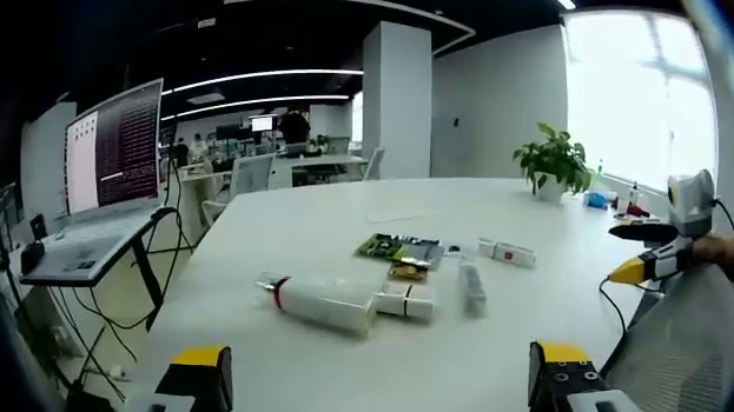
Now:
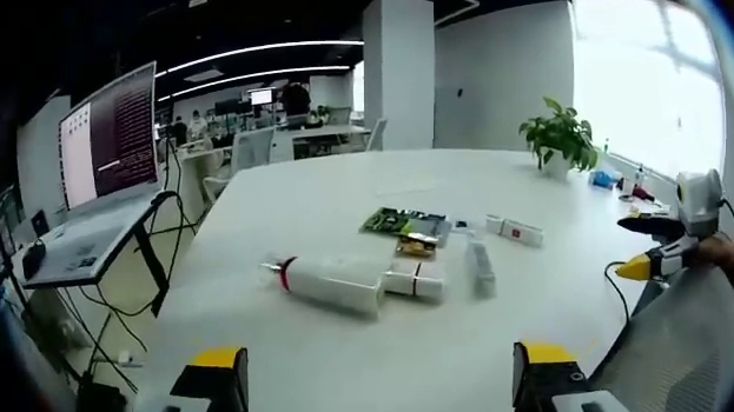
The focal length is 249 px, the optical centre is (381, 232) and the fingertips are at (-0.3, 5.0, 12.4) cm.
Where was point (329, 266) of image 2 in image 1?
[322, 286]
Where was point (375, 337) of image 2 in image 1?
[366, 354]
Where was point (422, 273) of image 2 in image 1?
[413, 295]
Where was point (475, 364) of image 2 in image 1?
[466, 380]
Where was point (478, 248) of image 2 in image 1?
[470, 270]
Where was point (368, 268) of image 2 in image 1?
[360, 290]
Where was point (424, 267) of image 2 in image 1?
[415, 289]
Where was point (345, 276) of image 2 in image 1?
[337, 296]
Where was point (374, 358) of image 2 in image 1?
[363, 374]
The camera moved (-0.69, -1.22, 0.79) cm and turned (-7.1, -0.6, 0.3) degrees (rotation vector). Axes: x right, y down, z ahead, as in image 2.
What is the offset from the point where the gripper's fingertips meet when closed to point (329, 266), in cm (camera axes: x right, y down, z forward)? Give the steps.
Match in image 1: (322, 286)
Lens distortion: too large to triangulate
Depth ≈ 30.0 cm
Right of the camera ≈ -6.5 cm
Down from the camera ≈ 4.1 cm
Offset = (right, down, depth) - fingertips = (-6.5, 4.1, 30.0) - (-0.3, 5.0, 12.4) = (-6.2, -0.9, 17.6) cm
Between the fingers? no
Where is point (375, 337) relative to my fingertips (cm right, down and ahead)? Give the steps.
Match in image 1: (366, 354)
Lens distortion: too large to triangulate
Depth ≈ 25.2 cm
Right of the camera ≈ -0.7 cm
Down from the camera ≈ 11.3 cm
Offset = (right, down, depth) - fingertips = (-0.7, 11.3, 25.2) - (-0.3, 5.0, 12.4) = (-0.4, 6.3, 12.8) cm
Between the fingers? no
